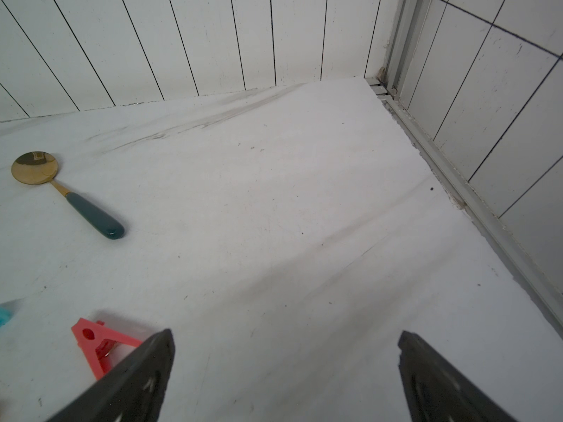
The spot at 277,162 or the spot at 158,261, which one's closer? Answer: The spot at 158,261.
Quick one: depth of the spot at 108,166? Answer: 28.2cm.
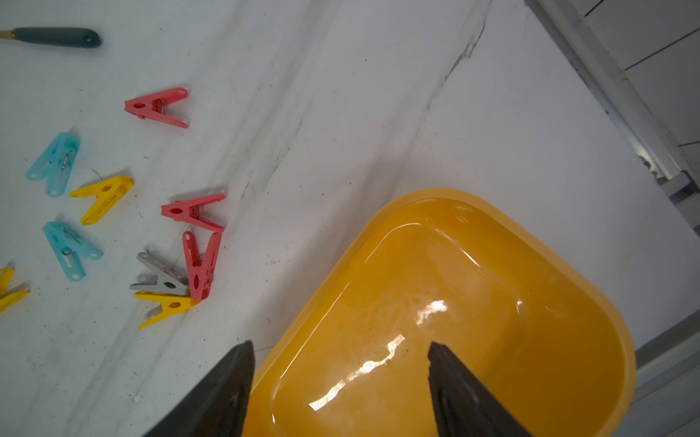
The spot at 68,163 or the spot at 584,335, which one's closer? Answer: The spot at 584,335.
Quick one: depth of the spot at 230,367? Answer: 7.9cm.
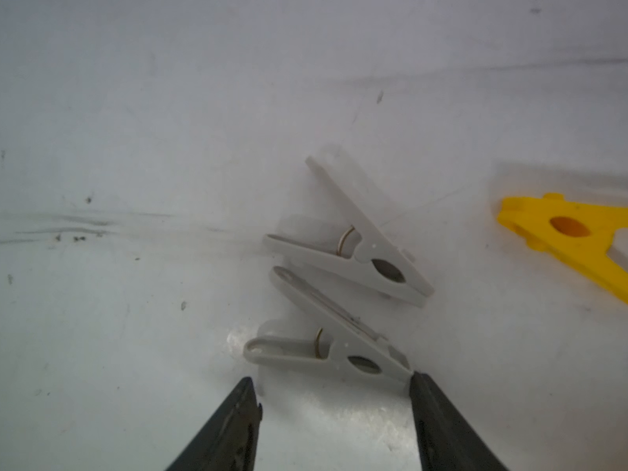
Quick one: depth of the spot at 450,69? Answer: 8.3cm.
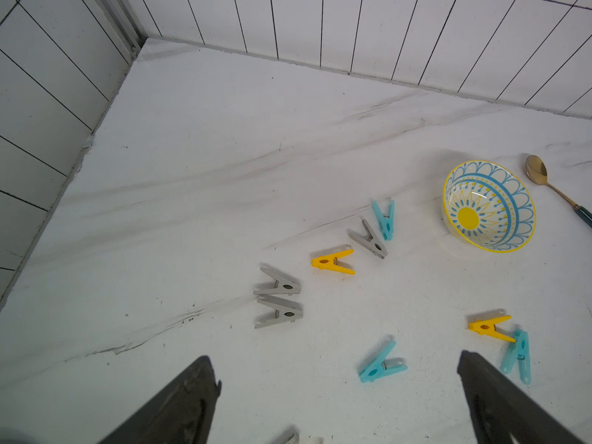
Quick one: depth of the spot at 563,181? Answer: 34.6cm.
